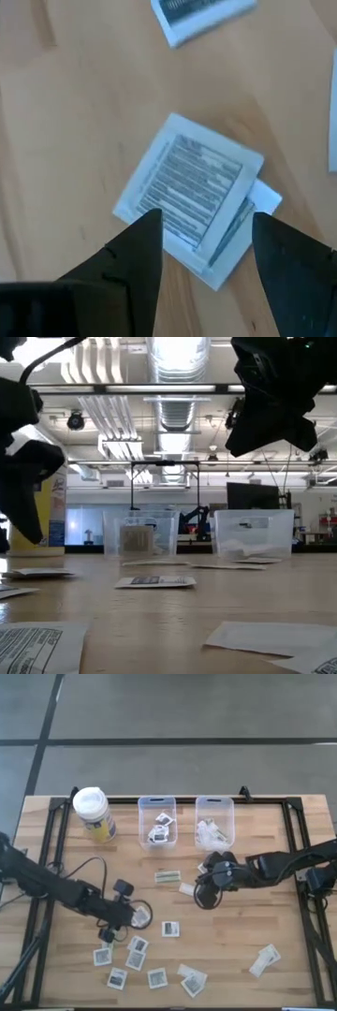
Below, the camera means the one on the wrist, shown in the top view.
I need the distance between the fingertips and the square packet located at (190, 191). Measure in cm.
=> 3.0 centimeters.
